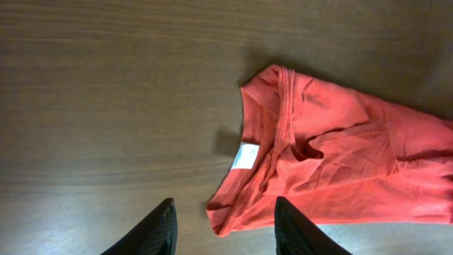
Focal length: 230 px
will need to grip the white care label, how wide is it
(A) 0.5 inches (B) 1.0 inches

(B) 1.0 inches

